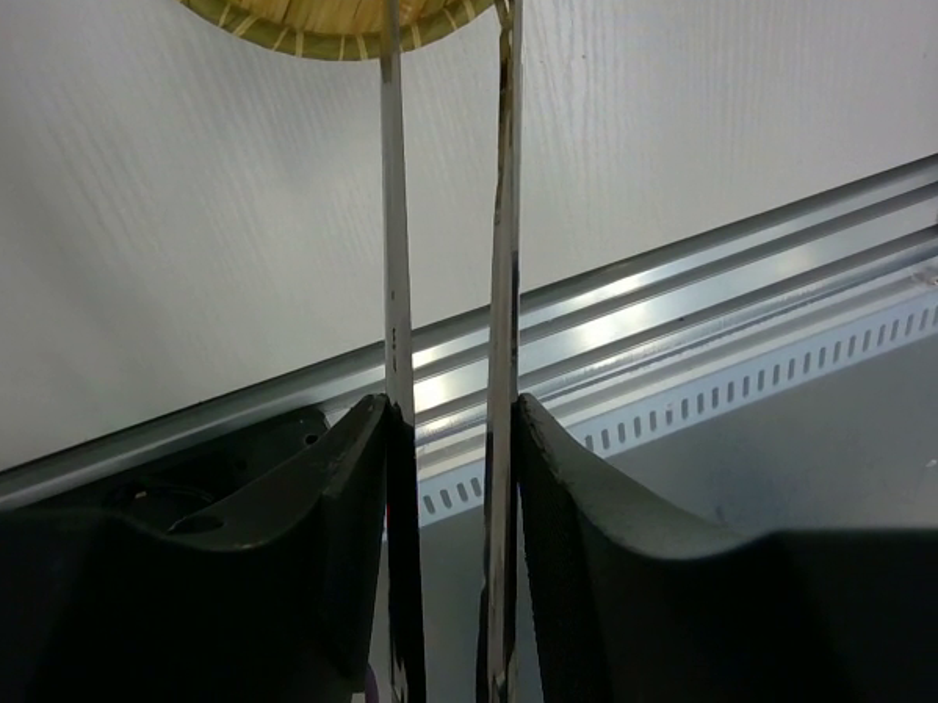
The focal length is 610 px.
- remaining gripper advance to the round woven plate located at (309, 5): 148 millimeters
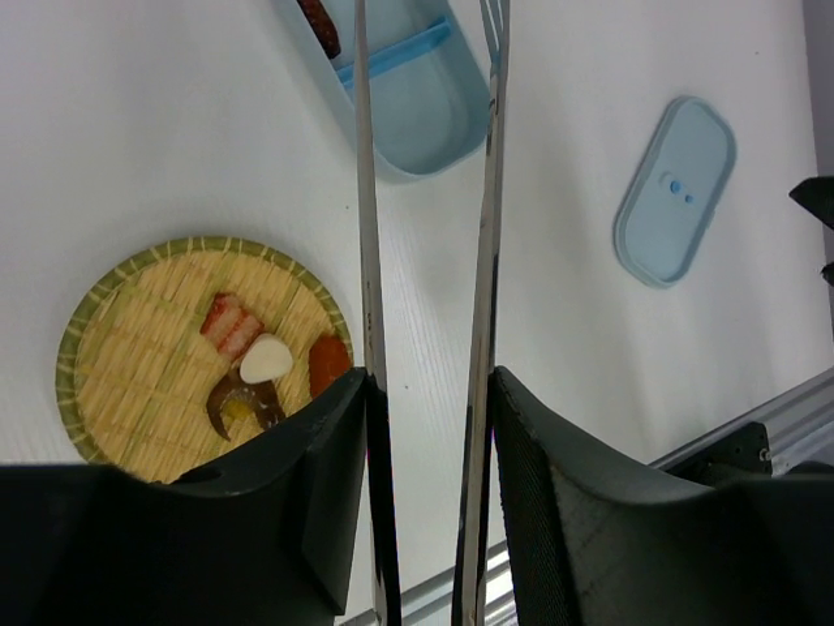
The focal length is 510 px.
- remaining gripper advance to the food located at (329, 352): 123 millimeters
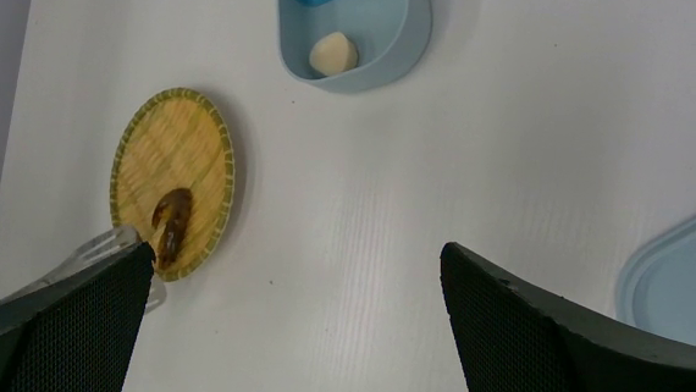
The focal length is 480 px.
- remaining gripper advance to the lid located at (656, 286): 29 millimeters
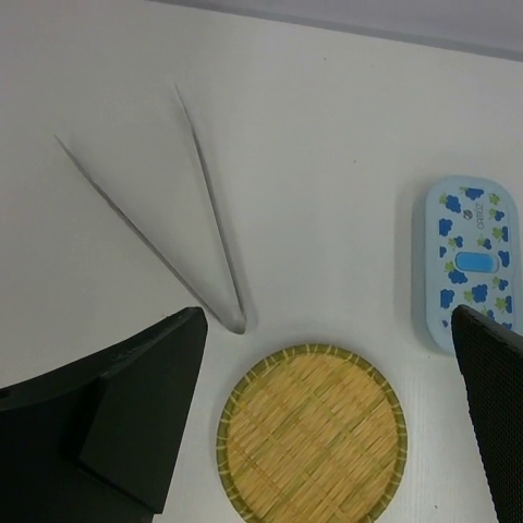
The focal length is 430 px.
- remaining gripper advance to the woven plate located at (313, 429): 59 millimeters
